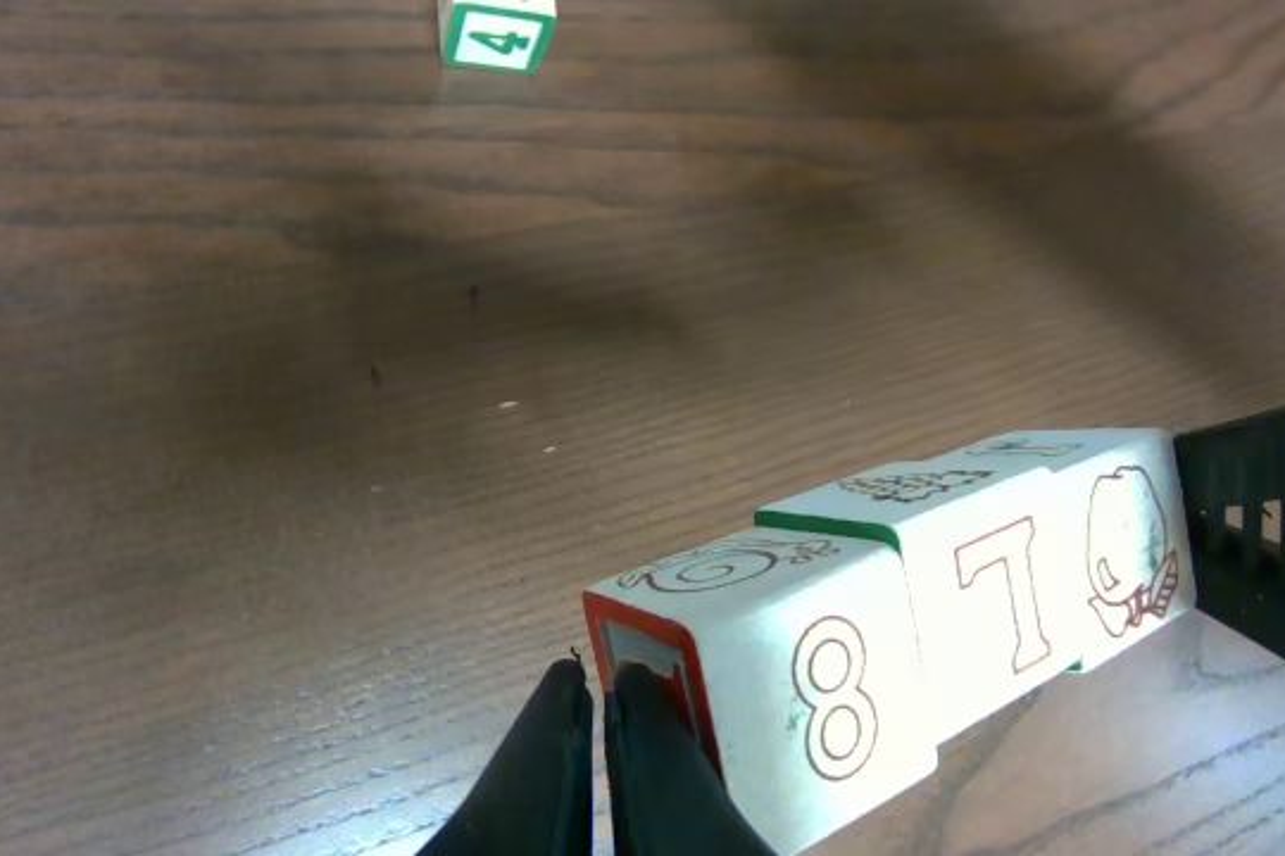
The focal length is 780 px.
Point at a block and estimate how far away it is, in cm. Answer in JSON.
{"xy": [474, 39], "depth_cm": 22.9}
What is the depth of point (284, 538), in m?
0.202
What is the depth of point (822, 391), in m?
0.264
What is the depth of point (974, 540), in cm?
9.8
